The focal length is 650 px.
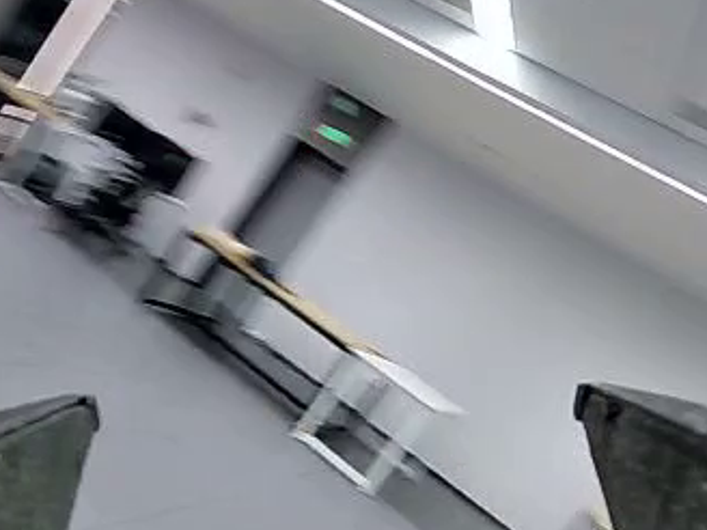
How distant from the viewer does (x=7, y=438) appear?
2.93 inches

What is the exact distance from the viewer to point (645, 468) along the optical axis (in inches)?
3.08

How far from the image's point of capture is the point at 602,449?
0.300ft

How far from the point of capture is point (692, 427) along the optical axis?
2.83 inches

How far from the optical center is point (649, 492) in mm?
77

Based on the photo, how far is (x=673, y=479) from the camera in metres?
0.072

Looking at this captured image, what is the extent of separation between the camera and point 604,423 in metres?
0.091
